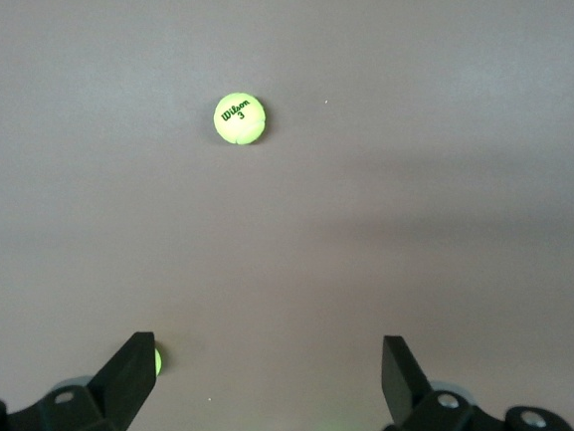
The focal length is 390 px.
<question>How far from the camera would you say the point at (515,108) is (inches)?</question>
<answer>About 21.5 inches.</answer>
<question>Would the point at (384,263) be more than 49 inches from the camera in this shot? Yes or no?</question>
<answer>No.</answer>
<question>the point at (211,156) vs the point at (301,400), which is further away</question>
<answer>The point at (301,400).</answer>
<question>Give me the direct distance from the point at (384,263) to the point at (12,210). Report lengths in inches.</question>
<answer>About 22.9 inches.</answer>
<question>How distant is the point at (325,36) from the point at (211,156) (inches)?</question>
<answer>About 9.2 inches.</answer>
